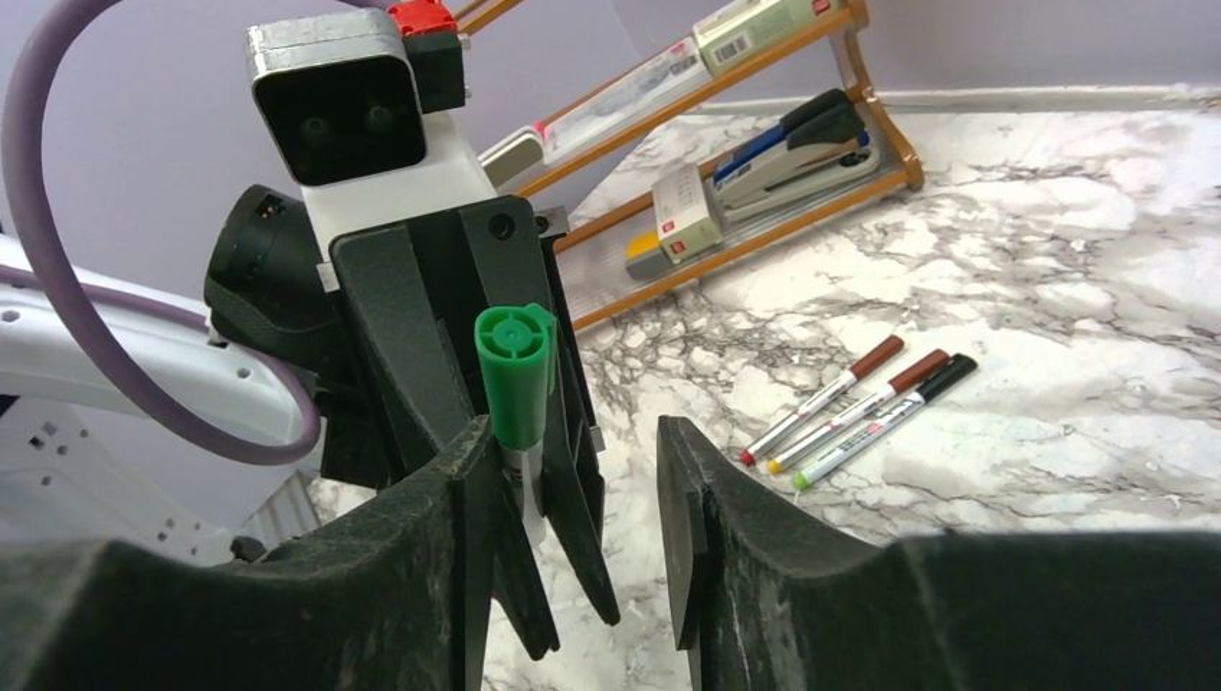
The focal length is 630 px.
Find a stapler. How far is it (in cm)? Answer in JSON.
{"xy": [811, 154], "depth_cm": 57.1}
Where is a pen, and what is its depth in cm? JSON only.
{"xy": [959, 367], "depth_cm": 40.4}
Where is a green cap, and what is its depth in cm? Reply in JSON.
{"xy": [514, 330], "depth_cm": 9.9}
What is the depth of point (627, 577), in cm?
44.3
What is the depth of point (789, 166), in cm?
58.3
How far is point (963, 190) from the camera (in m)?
0.514
